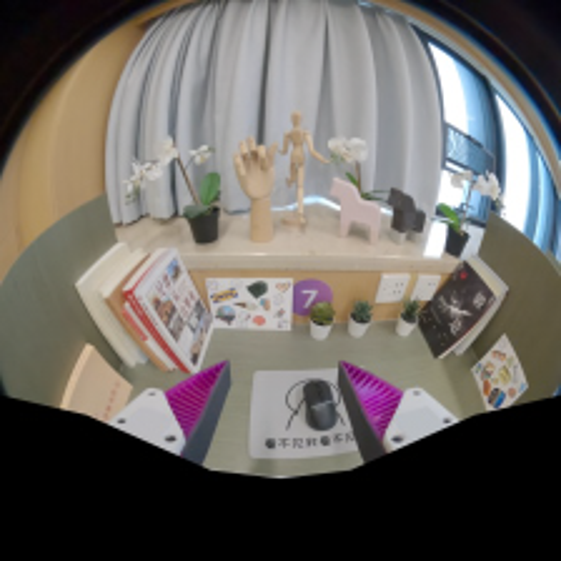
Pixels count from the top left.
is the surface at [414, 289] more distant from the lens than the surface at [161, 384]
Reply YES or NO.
YES
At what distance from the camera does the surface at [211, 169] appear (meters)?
around 0.686 m
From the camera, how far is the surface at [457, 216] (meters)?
around 0.453 m
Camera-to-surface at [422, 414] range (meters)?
around 0.069 m
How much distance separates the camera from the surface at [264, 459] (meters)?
around 0.288 m
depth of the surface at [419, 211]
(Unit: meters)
around 0.490 m
